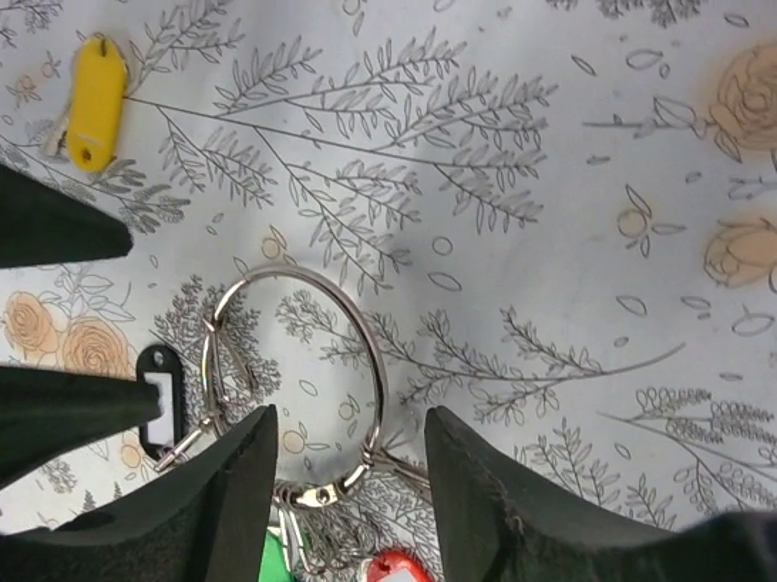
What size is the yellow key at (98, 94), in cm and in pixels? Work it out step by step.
Actual size: about 4.9 cm
Opposite edges: (88, 171), (106, 39)
Size in pixels = sqrt((106 - 88)^2 + (171 - 39)^2) = 133 px
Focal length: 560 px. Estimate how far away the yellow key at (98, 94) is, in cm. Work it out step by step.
Depth = focal length * actual size / size in pixels = 560 * 4.9 / 133 = 20.6 cm
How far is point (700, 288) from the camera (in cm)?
15.5
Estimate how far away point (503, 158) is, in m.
0.168
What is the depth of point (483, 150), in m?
0.169
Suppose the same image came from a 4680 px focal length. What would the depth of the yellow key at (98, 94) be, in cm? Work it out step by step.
Depth = focal length * actual size / size in pixels = 4680 * 4.9 / 133 = 172.4 cm
